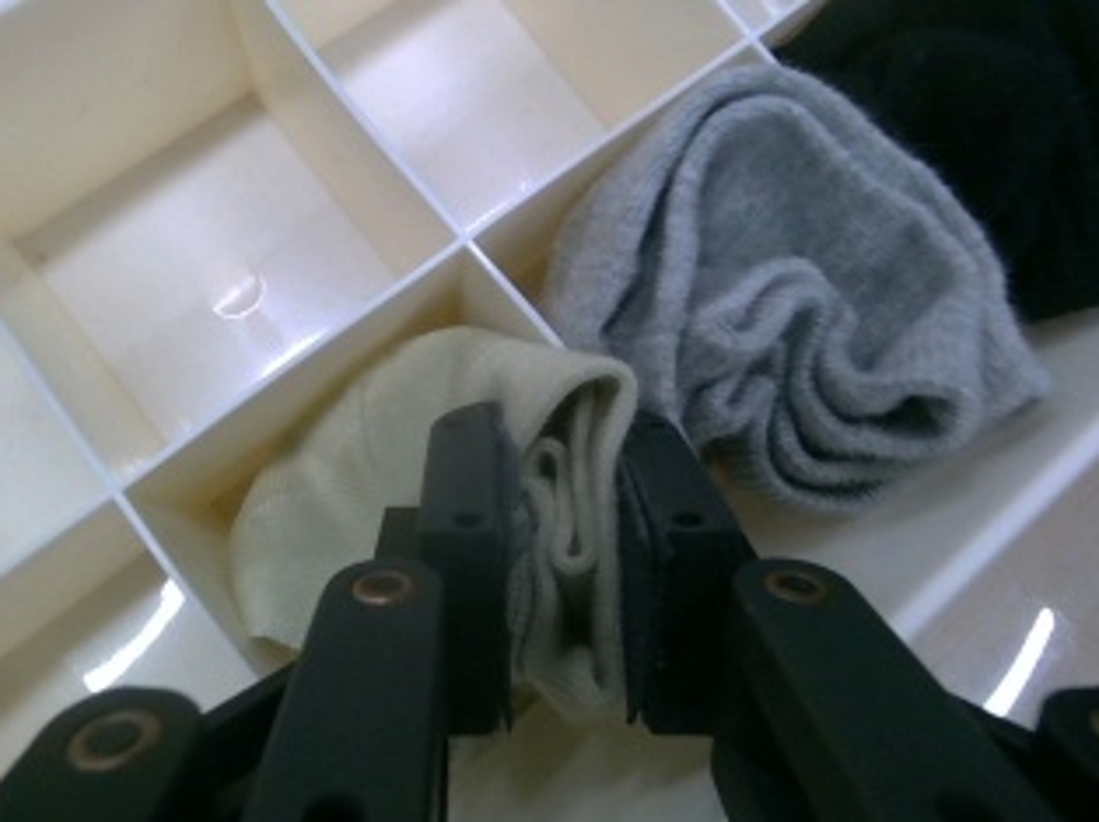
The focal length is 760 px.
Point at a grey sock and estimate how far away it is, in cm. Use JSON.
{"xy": [803, 330], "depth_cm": 9.9}
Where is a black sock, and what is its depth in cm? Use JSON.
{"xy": [1020, 120], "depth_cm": 10.3}
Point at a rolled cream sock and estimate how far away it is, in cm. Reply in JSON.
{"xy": [383, 449], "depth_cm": 9.6}
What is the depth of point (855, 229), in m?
0.097
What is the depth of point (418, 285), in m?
0.106
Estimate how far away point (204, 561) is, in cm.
9.5
